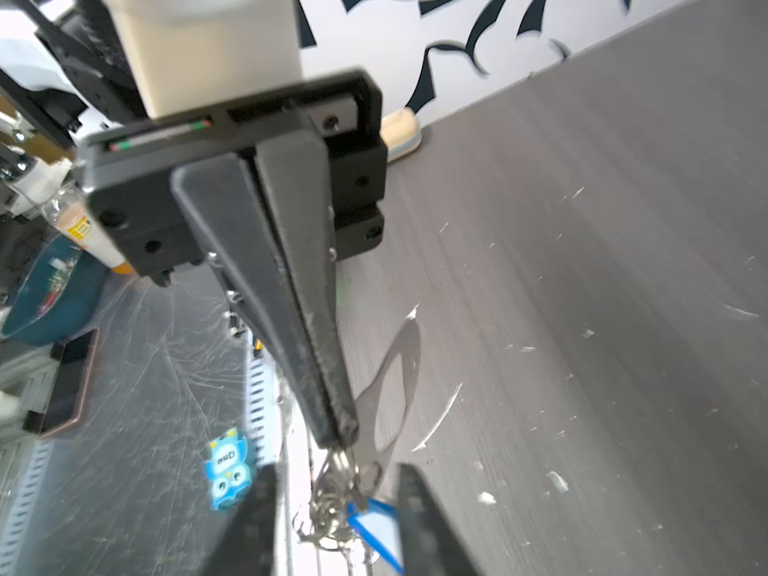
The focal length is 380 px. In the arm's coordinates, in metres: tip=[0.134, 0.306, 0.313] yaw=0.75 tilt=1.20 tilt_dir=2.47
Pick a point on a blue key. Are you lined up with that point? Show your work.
Blue key: pixel (376, 527)
Spot straight below the gripper: (470, 569)
Offset right in the picture ≈ 0.006 m, after correcting for the viewing angle (in raw pixels, the point is left of the landing spot)
Offset up in the picture ≈ -0.007 m, after correcting for the viewing angle (in raw pixels, the point is above the landing spot)
Picture right, in the arm's axes = (cos(yaw), sin(yaw)) = (cos(0.75), sin(0.75)) = (0.732, 0.682)
Picture up, in the arm's axes = (-sin(yaw), cos(yaw)) = (-0.682, 0.732)
Move = offset right · picture right + offset up · picture up = 0.006 · (0.732, 0.682) + (-0.007) · (-0.682, 0.732) = (0.009, -0.001) m
New position = tip + move = (0.134, 0.306) + (0.009, -0.001) = (0.143, 0.305) m
Length of the move = √(0.009² + (-0.001)²) = 0.009 m
Lined up (within 0.02 m)? 0.009 < 0.02, so yes
